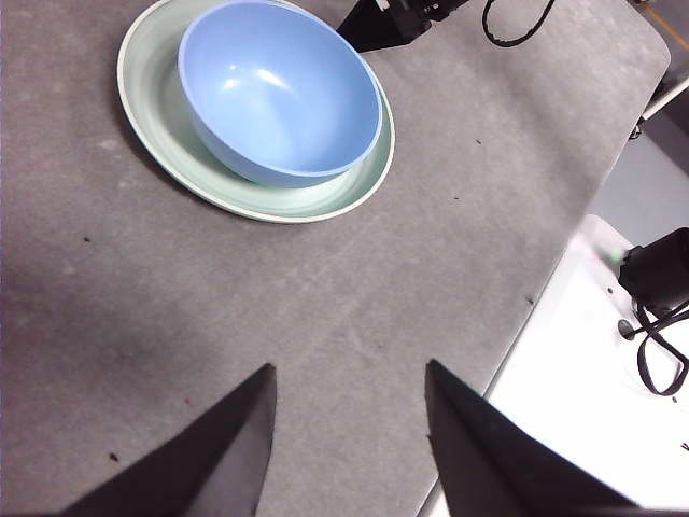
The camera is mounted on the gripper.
(1) Estimate the camera's range to the green plate located at 162,151. Measure in inches. Write "missing" for anything that's not in the picture.
Solution: 12.3 inches
